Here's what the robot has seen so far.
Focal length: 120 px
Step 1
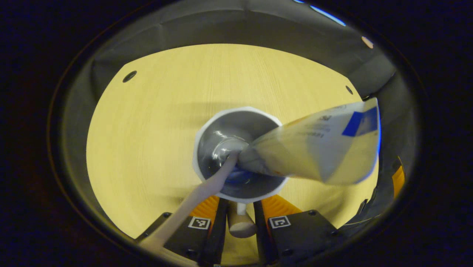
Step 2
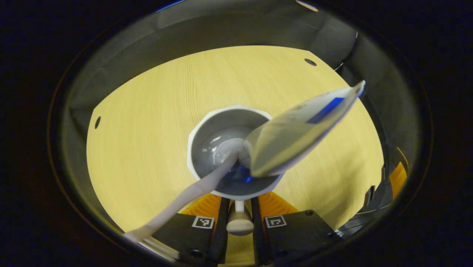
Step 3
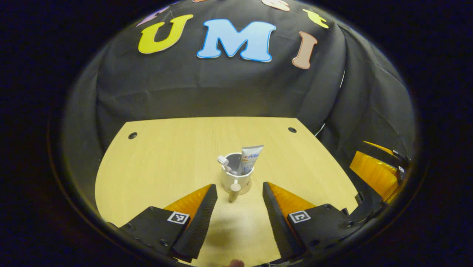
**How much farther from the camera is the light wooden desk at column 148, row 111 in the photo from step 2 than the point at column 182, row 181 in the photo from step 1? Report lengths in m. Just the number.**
0.05

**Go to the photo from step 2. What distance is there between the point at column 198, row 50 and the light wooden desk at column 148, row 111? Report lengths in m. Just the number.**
0.29

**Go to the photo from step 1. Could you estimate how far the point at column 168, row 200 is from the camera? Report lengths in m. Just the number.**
0.15

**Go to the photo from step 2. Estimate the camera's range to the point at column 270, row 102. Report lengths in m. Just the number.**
0.23

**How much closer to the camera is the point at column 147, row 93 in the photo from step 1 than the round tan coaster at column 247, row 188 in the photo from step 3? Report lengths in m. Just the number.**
0.17

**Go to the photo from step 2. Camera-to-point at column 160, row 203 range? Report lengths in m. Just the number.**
0.15

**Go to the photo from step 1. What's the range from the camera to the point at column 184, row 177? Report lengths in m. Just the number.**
0.16

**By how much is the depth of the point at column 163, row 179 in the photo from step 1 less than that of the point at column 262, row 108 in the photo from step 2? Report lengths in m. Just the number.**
0.06

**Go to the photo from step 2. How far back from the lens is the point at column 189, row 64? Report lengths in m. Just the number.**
0.26

